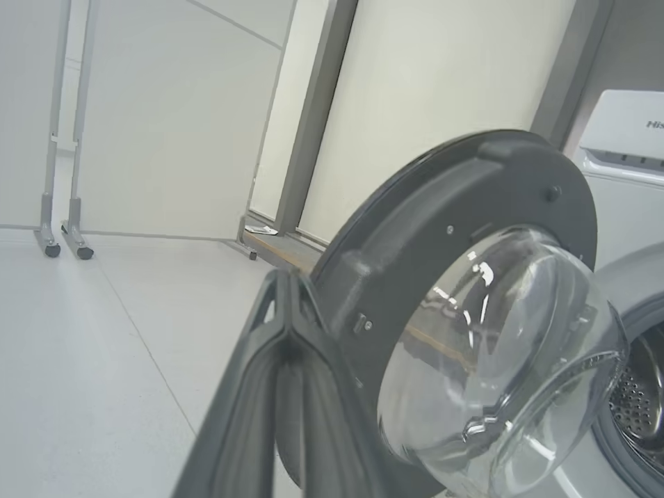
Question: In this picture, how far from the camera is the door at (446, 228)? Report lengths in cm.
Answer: 26.7

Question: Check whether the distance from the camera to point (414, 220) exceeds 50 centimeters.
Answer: No.

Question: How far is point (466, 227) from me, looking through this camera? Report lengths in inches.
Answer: 10.9

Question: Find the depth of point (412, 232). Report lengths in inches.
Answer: 10.1

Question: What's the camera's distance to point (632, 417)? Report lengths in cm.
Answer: 55.2

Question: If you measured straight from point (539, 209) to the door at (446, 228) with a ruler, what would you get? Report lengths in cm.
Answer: 11.9

